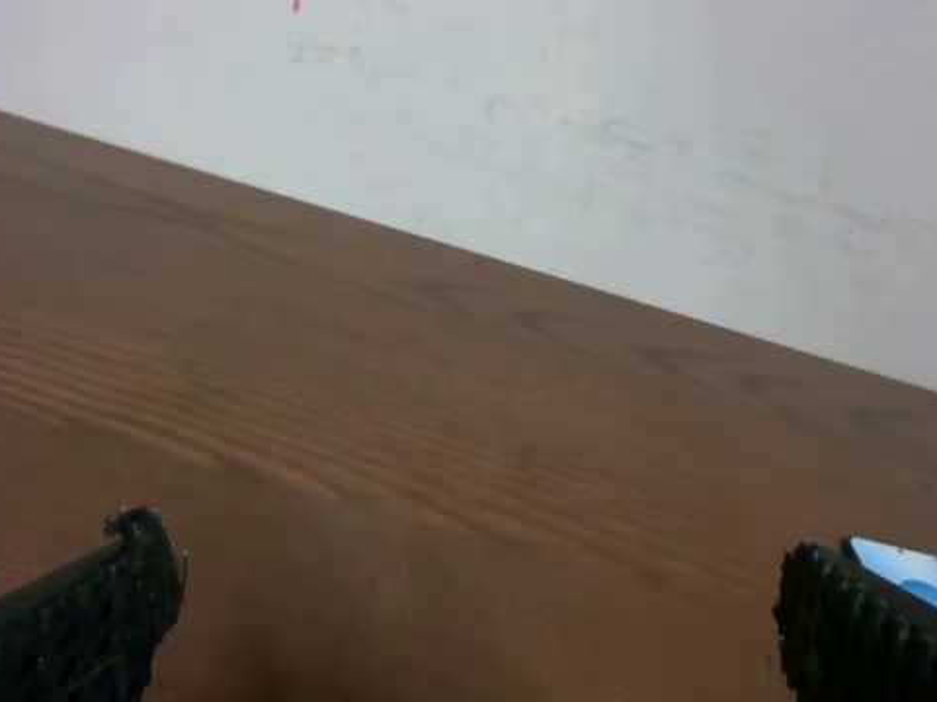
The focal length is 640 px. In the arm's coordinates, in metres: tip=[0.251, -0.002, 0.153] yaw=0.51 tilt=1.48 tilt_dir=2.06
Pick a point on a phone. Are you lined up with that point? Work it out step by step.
Phone: pixel (918, 572)
Spot straight below the gripper: below the picture
Gap right in the picture: about 0.321 m
Gap up in the picture: about 0.193 m
Picture right, in the arm's axes = (cos(yaw), sin(yaw)) = (cos(0.51), sin(0.51)) = (0.873, 0.488)
Picture up, in the arm's axes = (-sin(yaw), cos(yaw)) = (-0.488, 0.873)
Move = gap right * picture right + gap up * picture up = 0.321 * (0.873, 0.488) + 0.193 * (-0.488, 0.873) = (0.186, 0.325) m
Goal = tip + move = (0.251, -0.002) + (0.186, 0.325) = (0.437, 0.323) m
Length of the move = sqrt(0.186^2 + 0.325^2) = 0.374 m
Lined up (within 0.02 m)? 0.374 >= 0.02, so no
